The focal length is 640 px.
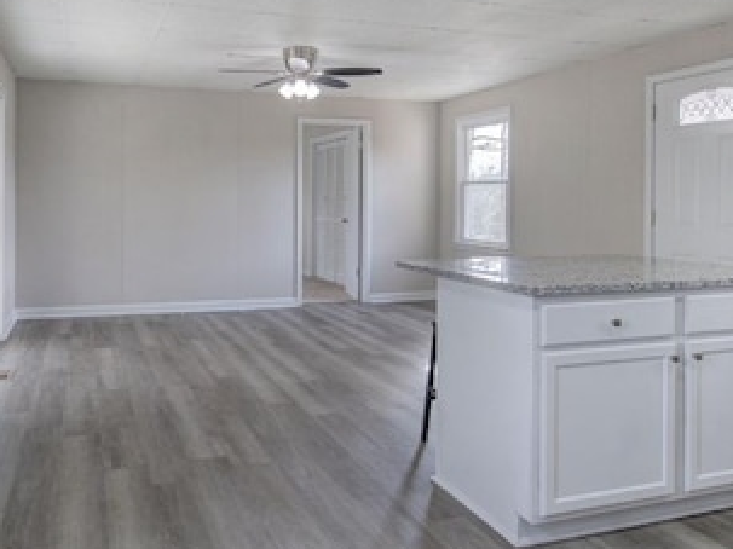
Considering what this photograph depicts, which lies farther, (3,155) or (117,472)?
(3,155)

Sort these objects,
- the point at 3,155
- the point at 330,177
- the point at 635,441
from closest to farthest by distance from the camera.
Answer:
the point at 635,441, the point at 3,155, the point at 330,177

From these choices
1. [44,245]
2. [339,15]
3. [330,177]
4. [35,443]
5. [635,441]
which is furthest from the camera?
[330,177]

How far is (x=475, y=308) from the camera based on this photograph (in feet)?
8.50

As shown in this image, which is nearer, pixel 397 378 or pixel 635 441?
pixel 635 441

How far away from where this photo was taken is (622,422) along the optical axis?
245cm

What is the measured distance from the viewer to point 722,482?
8.78 ft

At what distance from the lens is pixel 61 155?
5923 millimetres

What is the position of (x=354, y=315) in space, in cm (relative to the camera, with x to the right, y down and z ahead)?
(-16, 39, 665)

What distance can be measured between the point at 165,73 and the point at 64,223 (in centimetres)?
182

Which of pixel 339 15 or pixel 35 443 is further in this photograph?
pixel 339 15

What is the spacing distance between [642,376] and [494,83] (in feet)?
15.0

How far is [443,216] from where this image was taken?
7.62 meters

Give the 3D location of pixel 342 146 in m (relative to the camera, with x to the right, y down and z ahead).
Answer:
(-0.33, -1.64, 7.95)

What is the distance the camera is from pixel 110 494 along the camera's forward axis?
8.55ft

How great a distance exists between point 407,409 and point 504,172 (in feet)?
11.6

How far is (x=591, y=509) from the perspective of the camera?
2.44 m

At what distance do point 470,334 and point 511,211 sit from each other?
13.3 ft

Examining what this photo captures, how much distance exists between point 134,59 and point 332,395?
10.6 ft

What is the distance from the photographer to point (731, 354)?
2618 millimetres

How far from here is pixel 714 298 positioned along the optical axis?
101 inches

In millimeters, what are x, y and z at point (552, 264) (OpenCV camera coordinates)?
(796, -59, 2934)

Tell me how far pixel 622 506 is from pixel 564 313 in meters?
0.77
